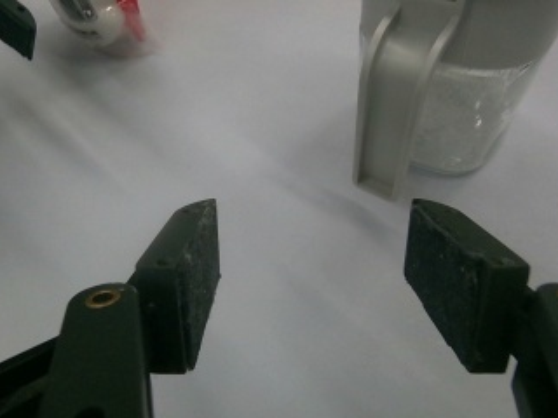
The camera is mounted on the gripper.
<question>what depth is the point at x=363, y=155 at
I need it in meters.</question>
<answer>0.162 meters</answer>
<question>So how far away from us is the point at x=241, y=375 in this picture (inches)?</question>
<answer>6.2 inches</answer>
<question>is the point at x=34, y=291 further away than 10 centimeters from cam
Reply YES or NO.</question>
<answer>YES</answer>
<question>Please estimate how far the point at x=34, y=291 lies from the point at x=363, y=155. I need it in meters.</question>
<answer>0.181 meters</answer>
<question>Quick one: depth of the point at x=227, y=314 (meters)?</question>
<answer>0.174 meters</answer>
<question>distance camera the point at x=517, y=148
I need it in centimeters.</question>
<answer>19.2 centimeters</answer>
